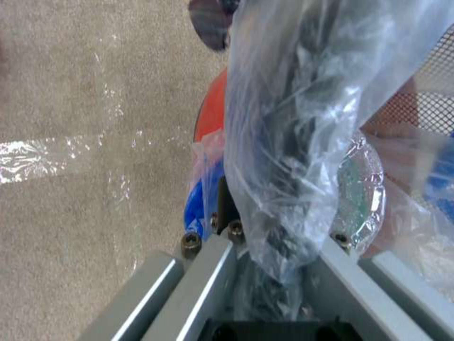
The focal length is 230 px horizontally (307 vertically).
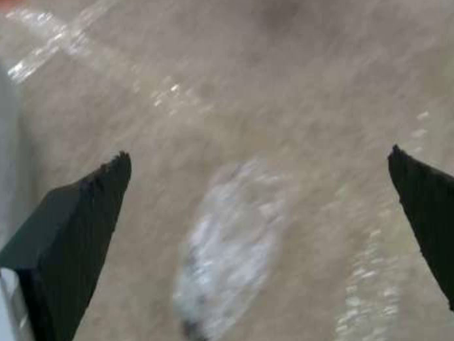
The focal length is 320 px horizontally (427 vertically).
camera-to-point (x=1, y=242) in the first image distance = 0.307 metres.
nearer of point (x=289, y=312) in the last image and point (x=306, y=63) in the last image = Point (x=289, y=312) in the last image.
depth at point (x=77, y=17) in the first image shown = 0.337 metres.
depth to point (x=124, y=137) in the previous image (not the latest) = 0.366 metres.
